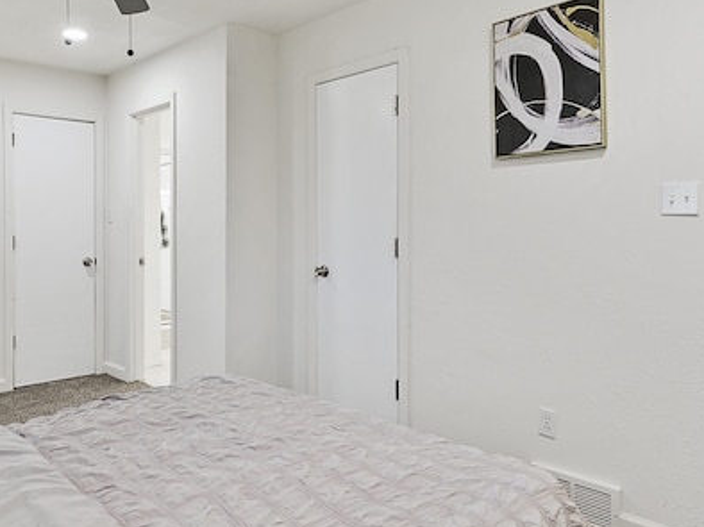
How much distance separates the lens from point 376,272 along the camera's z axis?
3413 millimetres

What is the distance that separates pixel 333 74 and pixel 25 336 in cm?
301

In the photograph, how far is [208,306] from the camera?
386 cm

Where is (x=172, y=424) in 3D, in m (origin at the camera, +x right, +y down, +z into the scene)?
(-0.56, 0.50, 1.92)

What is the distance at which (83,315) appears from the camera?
15.8 feet

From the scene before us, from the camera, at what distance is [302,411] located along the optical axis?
2.05 meters

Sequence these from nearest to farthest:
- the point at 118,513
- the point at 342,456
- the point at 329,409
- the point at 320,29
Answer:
the point at 118,513, the point at 342,456, the point at 329,409, the point at 320,29

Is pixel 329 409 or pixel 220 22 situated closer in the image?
pixel 329 409

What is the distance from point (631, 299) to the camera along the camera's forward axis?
245cm

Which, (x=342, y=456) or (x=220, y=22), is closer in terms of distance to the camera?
(x=342, y=456)

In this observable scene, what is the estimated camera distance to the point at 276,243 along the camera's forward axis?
394 cm

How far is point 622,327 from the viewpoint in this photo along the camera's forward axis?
248cm

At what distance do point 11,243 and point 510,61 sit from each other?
144 inches

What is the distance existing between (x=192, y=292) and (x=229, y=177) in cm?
82

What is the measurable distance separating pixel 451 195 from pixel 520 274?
51cm

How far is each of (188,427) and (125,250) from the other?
3127 mm

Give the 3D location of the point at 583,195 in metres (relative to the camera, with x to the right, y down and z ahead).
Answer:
(0.92, -0.28, 2.57)

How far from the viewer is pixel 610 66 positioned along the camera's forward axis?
246 centimetres

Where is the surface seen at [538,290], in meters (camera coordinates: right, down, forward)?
(0.78, 0.11, 2.71)

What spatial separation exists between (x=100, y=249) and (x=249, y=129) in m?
1.93

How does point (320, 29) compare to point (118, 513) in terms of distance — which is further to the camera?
point (320, 29)

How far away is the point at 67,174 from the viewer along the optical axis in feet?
15.3

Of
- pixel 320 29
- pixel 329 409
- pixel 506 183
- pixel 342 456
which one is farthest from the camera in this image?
pixel 320 29
